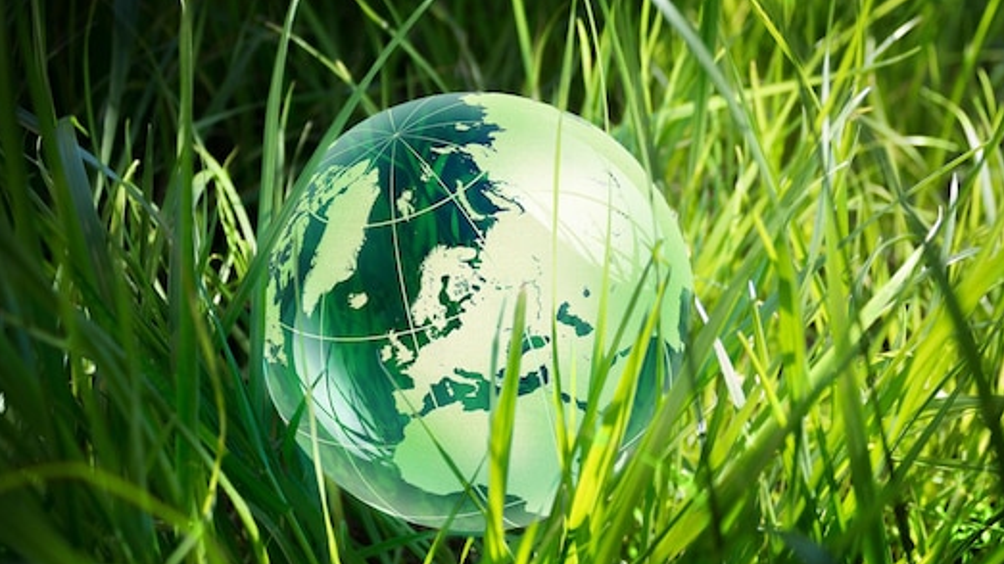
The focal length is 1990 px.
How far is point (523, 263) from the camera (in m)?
0.357
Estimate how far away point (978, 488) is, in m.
0.422
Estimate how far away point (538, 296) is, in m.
0.357
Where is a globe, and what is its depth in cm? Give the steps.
Position in the image: (455, 298)
Opposite edges: (321, 463), (621, 148)
Span in the image = √((621 − 321)² + (463 − 148)²) = 435 px
Real span ≈ 7.9 cm
Depth = focal length × real span ÷ span in the image = 1990 × 7.9 ÷ 435 = 36.1 cm
